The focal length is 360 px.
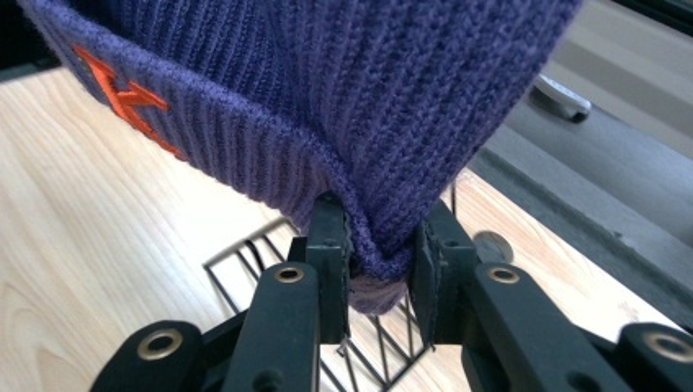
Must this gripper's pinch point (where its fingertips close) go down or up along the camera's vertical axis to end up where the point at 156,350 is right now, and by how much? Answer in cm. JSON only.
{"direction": "down", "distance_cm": 1.7}

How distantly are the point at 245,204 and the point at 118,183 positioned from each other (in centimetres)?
13.7

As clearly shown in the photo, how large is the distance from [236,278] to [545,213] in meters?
1.214

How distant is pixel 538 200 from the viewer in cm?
127.9

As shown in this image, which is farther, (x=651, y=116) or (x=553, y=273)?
(x=651, y=116)

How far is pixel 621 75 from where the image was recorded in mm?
1062

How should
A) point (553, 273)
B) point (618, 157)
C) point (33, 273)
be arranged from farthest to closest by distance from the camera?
point (618, 157)
point (553, 273)
point (33, 273)

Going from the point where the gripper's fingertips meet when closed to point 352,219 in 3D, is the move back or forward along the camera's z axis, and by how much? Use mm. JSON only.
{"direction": "back", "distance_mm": 25}

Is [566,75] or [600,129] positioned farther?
[600,129]

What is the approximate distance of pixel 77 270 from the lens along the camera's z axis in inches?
12.52

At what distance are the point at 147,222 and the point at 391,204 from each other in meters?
0.346

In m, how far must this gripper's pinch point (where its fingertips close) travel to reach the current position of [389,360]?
0.246

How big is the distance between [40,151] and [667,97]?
1.425 meters

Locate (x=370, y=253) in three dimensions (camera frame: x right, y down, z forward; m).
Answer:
(0.006, 0.014, 0.087)

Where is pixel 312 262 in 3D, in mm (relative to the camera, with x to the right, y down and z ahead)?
(-7, 14, 74)

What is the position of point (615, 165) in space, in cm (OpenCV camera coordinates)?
(111.9, -12.4, 146.3)

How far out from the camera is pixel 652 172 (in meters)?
1.471

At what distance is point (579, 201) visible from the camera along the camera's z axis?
1.302m

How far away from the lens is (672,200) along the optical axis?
1.384m

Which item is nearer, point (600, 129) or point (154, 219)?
point (154, 219)

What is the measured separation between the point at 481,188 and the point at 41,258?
477mm

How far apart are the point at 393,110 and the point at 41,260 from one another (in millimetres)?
386

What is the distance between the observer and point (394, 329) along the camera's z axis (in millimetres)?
331

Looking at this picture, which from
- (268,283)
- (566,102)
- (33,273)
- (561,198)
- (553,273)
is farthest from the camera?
(566,102)

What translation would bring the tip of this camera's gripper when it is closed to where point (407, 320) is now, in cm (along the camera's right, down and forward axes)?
(5.0, 11.3, 22.4)

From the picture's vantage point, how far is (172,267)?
0.334 m

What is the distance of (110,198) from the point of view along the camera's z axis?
0.367 meters
